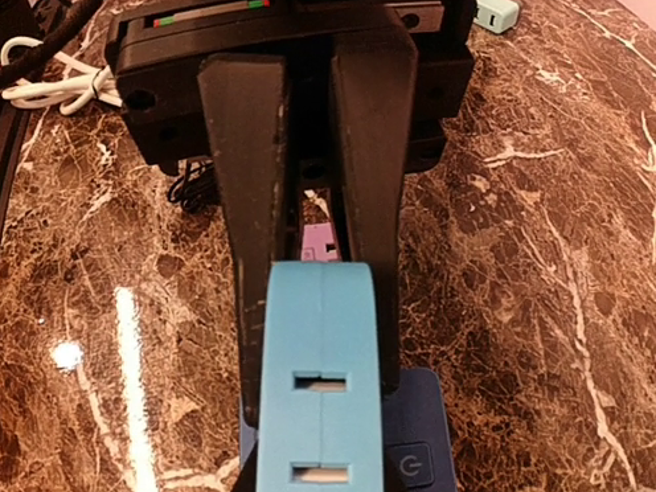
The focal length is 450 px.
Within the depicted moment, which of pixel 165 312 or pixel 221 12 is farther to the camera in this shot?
pixel 165 312

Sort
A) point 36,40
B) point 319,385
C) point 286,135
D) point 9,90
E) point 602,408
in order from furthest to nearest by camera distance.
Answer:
point 36,40 > point 9,90 > point 602,408 > point 286,135 > point 319,385

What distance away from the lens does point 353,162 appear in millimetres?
91

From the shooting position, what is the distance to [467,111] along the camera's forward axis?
0.322m

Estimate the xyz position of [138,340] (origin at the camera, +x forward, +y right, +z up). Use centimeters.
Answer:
(22.8, -10.2, -5.2)

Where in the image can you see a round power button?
[410,463]

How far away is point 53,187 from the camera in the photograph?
0.950ft

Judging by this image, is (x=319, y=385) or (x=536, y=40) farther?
(x=536, y=40)

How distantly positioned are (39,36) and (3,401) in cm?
39.3

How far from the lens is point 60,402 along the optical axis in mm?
206

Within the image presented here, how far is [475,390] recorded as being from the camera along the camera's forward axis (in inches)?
8.34

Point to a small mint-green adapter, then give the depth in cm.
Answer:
(496, 9), 37.2 cm

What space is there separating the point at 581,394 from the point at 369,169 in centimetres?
19.5

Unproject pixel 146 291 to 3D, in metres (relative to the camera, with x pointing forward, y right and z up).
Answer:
(0.244, -0.104, -0.027)

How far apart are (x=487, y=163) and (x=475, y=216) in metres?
0.048

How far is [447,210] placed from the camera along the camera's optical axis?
272mm

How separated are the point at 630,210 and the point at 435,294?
0.539 ft

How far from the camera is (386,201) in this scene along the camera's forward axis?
91mm

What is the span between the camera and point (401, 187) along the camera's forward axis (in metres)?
0.092
